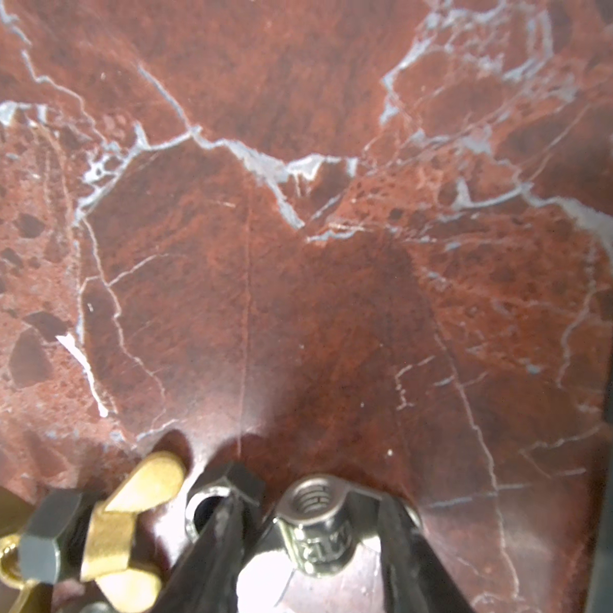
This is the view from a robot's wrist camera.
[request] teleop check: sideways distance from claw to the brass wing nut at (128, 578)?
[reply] 2.2 inches to the left
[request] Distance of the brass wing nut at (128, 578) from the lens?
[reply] 4.1 inches
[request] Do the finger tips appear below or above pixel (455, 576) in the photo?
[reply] above
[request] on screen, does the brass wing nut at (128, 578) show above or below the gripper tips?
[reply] below
